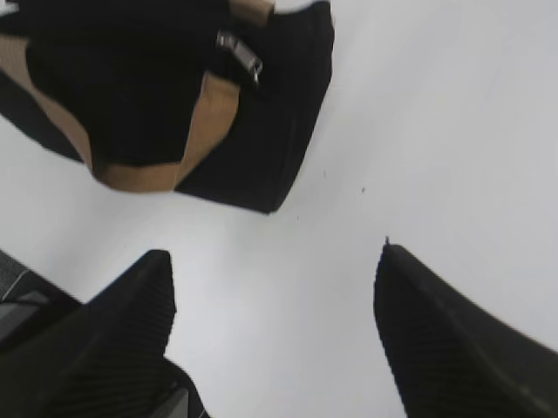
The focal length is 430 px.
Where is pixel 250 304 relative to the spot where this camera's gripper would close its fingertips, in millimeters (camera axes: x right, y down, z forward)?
(-27, 79, 280)

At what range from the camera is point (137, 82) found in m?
0.29

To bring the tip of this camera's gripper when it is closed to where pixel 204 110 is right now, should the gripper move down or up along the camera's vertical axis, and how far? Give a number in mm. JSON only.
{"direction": "up", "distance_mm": 80}

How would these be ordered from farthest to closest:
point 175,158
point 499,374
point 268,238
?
point 268,238 > point 175,158 > point 499,374

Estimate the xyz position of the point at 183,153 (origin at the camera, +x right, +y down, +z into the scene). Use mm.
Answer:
(-77, -31, 337)

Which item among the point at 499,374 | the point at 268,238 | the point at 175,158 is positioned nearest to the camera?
the point at 499,374

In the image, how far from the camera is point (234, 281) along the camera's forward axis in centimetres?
40.3

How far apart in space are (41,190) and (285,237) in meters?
0.23

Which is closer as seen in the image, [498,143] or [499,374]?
[499,374]

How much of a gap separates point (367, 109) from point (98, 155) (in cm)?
25.0

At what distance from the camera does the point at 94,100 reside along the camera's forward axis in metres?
0.31

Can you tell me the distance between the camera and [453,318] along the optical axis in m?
0.08

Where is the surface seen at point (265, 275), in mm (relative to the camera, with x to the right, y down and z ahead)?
(-15, 78, 404)

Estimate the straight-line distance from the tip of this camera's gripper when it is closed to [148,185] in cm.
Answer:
25.0

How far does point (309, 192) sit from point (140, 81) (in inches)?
7.44

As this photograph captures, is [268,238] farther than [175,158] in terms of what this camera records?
Yes

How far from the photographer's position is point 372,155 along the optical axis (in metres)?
0.42

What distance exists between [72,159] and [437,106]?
355mm

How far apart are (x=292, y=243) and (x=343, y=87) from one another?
162 millimetres

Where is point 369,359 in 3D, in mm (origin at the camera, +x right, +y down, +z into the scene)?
(82, 154, 398)

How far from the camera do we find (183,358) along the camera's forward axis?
395 mm

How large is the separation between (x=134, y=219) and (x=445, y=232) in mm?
297

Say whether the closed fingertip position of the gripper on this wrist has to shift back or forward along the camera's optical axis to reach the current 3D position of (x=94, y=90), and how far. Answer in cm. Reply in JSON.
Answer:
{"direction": "forward", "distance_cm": 18.3}

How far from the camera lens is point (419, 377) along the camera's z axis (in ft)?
0.30

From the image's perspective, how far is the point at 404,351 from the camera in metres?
0.10

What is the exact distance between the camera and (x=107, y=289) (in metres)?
0.09
